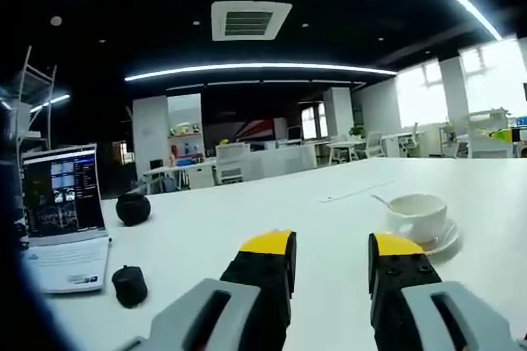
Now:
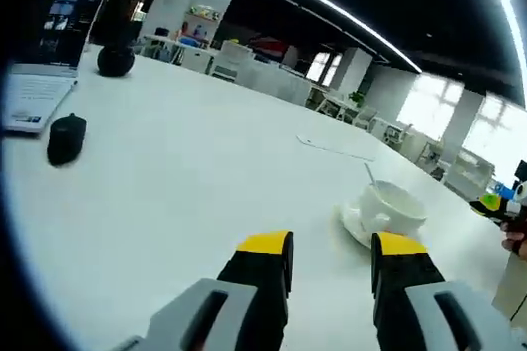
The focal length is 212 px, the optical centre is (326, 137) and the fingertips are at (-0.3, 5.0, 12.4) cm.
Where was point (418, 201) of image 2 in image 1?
[433, 195]
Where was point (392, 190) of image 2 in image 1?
[406, 200]
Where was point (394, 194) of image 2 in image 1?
[409, 203]
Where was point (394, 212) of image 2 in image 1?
[413, 218]
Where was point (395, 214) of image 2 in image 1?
[415, 219]
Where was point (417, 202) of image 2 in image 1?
[432, 197]
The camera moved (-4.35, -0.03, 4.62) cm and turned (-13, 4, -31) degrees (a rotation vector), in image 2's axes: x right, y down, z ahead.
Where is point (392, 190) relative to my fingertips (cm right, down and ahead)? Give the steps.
Match in image 1: (406, 200)
Lens distortion: small
Corrected for the turn = (406, 200) rotated by (13, -4, 31) degrees = (358, 177)
Parallax in x = 358 - 392 = -34 px
Pixels from centre = 358 - 326 = 32 px
Depth = (focal length * move right - pixels from centre * move ahead) / parallax = (212 * (-4.35) - 32 * 4.62) / (-34) = (-922.2 - 147.84) / (-34) = -1070.04 / (-34) = 31.5 cm
Right of the camera: about 10.3 cm
Down from the camera: about 8.3 cm
Offset = (right, down, depth) - fingertips = (10.3, 8.3, 31.5) - (-0.3, 5.0, 12.4) = (10.6, 3.3, 19.1) cm
Is that point where the fingertips would close? no
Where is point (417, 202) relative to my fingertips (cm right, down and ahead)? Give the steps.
Match in image 1: (432, 197)
Lens distortion: too large to triangulate
Depth by eye: about 30.3 cm
Right of the camera: about 14.4 cm
Down from the camera: about 10.3 cm
Offset = (right, down, depth) - fingertips = (14.4, 10.3, 30.3) - (-0.3, 5.0, 12.4) = (14.7, 5.3, 17.9) cm
Is that point where the fingertips would close? no
